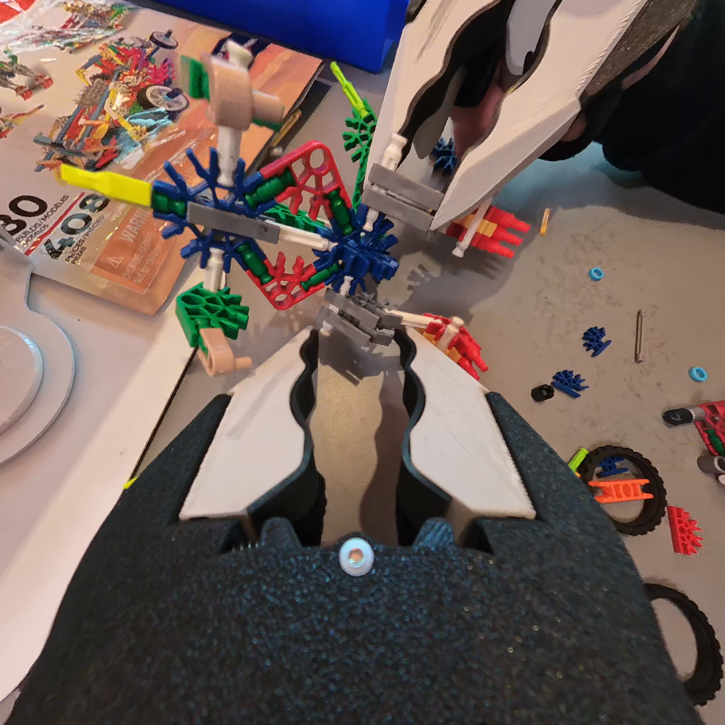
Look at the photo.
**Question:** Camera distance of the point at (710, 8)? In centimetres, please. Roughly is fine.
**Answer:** 17cm.

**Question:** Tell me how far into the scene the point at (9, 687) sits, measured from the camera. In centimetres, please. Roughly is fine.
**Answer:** 11cm.

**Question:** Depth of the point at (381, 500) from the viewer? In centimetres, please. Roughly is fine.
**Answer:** 15cm.

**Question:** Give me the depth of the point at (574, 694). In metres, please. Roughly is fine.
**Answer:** 0.04m.

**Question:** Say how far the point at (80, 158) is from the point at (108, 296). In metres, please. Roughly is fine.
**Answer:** 0.11m.

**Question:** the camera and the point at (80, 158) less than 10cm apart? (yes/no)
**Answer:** No.

